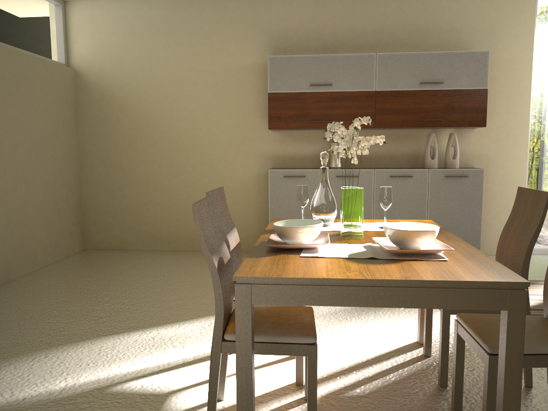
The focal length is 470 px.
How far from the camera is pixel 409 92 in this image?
5.04 meters

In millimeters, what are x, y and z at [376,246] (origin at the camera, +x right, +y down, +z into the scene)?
(462, 187, 2138)

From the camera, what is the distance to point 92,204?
19.3 ft

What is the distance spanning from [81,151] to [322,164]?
4091 millimetres

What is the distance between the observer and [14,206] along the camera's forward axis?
456 cm

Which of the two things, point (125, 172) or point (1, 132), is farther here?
point (125, 172)

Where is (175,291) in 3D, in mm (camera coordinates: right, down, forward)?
(-861, 758, 4161)

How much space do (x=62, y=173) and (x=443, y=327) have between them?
4549 mm

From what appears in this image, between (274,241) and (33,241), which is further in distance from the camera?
(33,241)

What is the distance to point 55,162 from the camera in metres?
5.26

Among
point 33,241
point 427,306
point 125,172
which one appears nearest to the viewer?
point 427,306

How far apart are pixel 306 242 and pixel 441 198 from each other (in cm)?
345

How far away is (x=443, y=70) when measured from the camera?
4982 millimetres

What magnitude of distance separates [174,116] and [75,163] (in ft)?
4.35

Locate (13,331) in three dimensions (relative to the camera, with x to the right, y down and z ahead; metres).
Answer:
(-1.79, 0.87, 3.27)

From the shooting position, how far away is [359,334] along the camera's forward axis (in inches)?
125

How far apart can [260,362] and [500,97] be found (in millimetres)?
4186

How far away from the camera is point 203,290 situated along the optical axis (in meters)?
4.19

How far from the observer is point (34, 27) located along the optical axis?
5061mm

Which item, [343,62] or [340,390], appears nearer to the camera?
[340,390]

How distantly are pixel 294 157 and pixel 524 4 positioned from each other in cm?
299

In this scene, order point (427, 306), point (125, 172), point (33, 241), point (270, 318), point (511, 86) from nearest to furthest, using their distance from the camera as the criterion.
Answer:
point (427, 306) → point (270, 318) → point (33, 241) → point (511, 86) → point (125, 172)

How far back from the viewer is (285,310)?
223 cm
